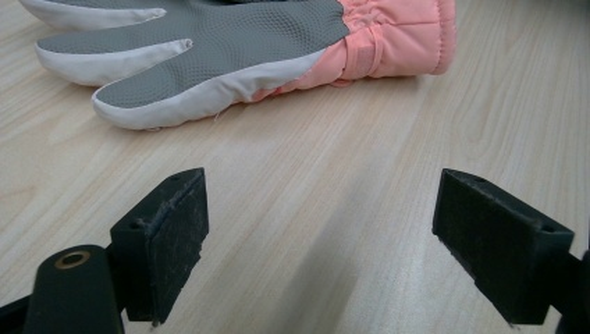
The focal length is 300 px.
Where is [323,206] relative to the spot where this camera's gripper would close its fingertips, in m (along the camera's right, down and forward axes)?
(0.004, 0.011, 0.030)

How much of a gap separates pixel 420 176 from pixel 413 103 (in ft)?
0.164

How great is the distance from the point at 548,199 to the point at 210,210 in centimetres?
18.0

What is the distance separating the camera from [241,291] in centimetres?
12.1

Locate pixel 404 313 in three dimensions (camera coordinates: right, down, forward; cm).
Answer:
(4.6, 6.1, 12.6)

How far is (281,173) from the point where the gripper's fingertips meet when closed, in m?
0.039

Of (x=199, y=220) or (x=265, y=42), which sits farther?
(x=265, y=42)

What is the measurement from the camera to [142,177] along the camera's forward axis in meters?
0.138

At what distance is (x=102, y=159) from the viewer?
0.139m

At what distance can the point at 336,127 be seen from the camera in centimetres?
16.6

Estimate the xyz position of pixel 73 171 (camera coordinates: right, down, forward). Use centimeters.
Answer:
(-10.0, 0.2, 13.4)

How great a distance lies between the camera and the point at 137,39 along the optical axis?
14.4 centimetres

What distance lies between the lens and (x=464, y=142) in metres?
0.175

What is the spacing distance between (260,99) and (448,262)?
12.5 centimetres

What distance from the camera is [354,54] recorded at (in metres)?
0.154

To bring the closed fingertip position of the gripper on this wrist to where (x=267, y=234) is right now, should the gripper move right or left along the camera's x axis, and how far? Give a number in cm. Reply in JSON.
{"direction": "left", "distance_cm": 2.2}

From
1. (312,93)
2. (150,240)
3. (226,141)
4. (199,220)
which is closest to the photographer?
(150,240)

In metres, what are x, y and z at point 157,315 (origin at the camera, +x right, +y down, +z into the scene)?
(-0.030, 0.032, 0.065)

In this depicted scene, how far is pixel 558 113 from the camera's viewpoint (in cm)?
19.9

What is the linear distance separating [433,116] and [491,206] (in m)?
0.122

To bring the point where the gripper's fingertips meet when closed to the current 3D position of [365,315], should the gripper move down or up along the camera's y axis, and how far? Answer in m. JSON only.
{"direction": "down", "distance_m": 0.053}

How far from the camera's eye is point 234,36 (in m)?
0.144

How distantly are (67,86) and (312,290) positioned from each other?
0.518 ft

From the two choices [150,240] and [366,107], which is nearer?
[150,240]

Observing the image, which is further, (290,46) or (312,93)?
(312,93)

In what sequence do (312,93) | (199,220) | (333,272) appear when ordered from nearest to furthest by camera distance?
1. (199,220)
2. (333,272)
3. (312,93)

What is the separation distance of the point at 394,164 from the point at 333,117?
1.66 inches
